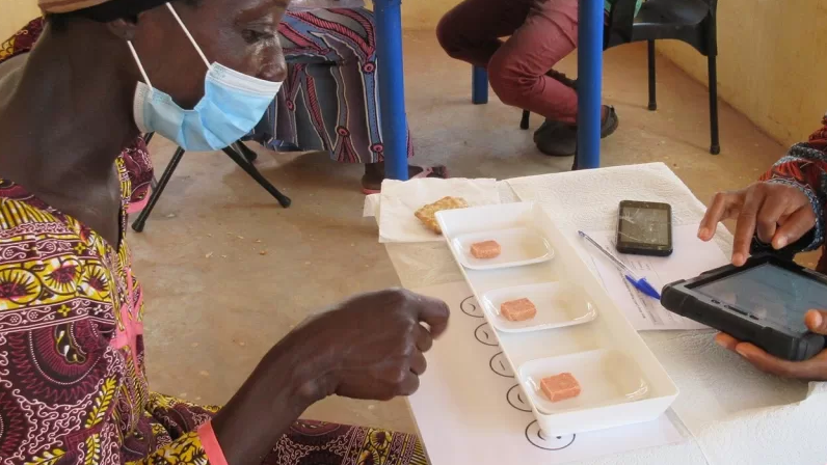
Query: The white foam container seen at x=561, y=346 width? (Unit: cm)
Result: ~11.3 cm
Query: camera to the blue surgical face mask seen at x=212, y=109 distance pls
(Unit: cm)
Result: ~107.3 cm
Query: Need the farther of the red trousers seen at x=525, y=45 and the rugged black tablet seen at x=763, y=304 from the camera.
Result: the red trousers
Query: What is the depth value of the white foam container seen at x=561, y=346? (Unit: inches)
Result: ~42.8 in
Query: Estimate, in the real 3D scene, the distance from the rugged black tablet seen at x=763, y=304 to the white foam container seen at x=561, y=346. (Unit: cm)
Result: ~19.6 cm
